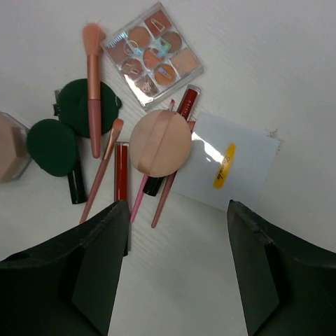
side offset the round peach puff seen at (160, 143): left by 1.5 cm
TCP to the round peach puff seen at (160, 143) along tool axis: 8.3 cm
